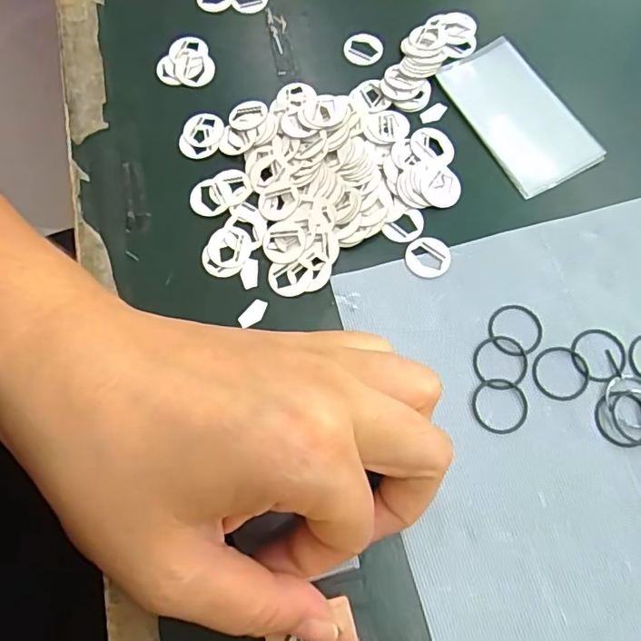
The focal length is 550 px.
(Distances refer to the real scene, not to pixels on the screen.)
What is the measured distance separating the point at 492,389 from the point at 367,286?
0.206 feet

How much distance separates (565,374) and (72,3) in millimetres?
285

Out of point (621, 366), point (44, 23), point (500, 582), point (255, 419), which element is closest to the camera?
point (255, 419)

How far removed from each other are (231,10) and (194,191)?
104 mm

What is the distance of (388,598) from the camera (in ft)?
0.609

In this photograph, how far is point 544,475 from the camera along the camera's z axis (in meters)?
0.197

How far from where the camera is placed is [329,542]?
0.161 m

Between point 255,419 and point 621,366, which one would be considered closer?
point 255,419

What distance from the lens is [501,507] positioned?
0.196 meters

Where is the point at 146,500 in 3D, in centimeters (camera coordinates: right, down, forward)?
(-4.3, 4.5, 13.6)

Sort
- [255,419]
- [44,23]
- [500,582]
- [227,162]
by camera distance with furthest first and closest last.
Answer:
[44,23]
[227,162]
[500,582]
[255,419]

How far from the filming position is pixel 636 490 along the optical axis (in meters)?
0.194

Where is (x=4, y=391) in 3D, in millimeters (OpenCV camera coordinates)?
(-84, 19, 146)

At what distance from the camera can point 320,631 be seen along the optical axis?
17.0cm

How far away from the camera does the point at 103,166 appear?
24.2cm

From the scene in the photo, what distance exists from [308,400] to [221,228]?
110 mm

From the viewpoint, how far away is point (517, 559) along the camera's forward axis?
0.624ft

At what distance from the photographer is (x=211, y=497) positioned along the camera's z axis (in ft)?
0.452

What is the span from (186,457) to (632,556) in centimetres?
15.8

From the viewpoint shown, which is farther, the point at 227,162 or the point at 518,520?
the point at 227,162

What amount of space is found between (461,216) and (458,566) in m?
0.136

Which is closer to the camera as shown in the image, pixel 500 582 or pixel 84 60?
pixel 500 582

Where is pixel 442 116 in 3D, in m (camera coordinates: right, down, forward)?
(0.055, -0.092, 0.247)
